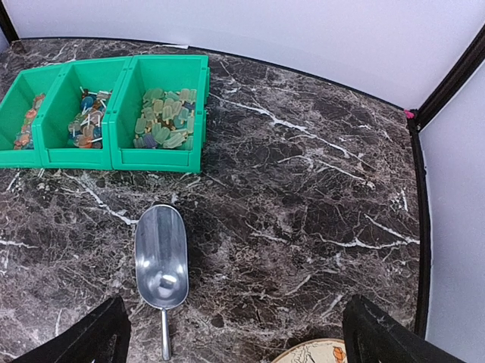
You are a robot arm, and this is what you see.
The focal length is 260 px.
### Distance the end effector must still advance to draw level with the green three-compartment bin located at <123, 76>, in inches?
12.1 inches

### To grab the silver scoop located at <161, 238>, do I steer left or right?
left

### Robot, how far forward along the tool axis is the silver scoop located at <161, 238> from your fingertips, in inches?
6.1 inches

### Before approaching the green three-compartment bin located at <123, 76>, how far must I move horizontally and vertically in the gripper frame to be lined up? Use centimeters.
left 16.5 centimeters, up 8.3 centimeters

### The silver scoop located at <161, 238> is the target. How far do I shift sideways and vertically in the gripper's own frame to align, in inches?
left 3.2 inches, down 3.3 inches

